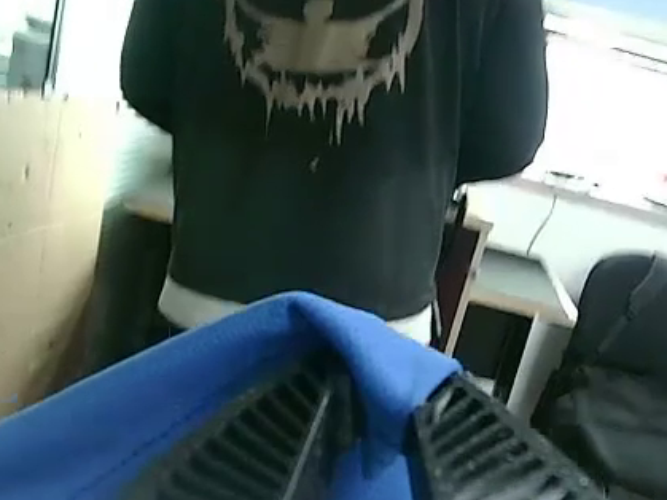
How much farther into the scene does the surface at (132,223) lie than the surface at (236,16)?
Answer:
5 feet
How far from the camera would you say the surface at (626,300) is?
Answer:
6 feet
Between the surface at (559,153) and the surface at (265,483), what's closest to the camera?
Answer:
The surface at (265,483)
